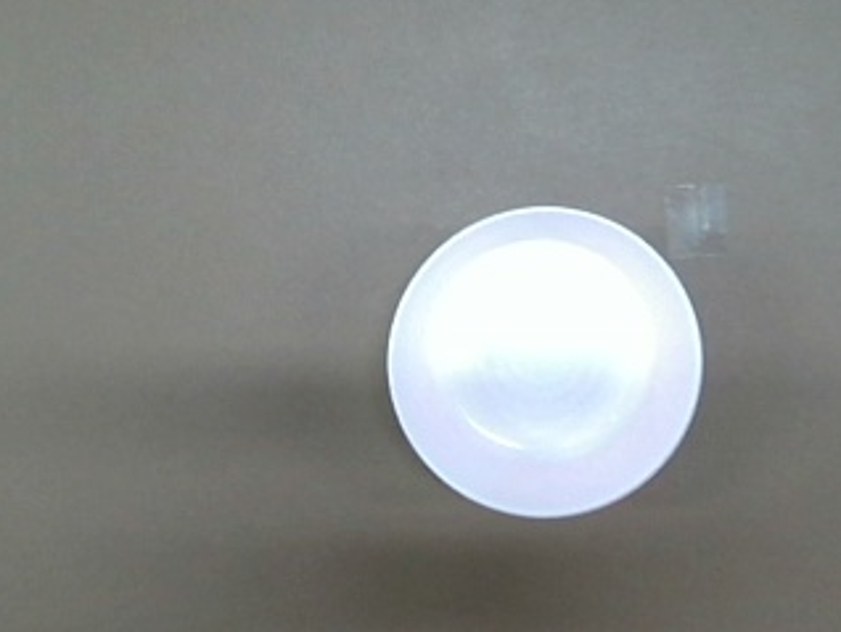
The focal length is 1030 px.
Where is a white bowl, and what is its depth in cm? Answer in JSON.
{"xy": [543, 342], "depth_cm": 43.1}
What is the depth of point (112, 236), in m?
0.43
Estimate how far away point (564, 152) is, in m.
0.42
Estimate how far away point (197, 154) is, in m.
0.43
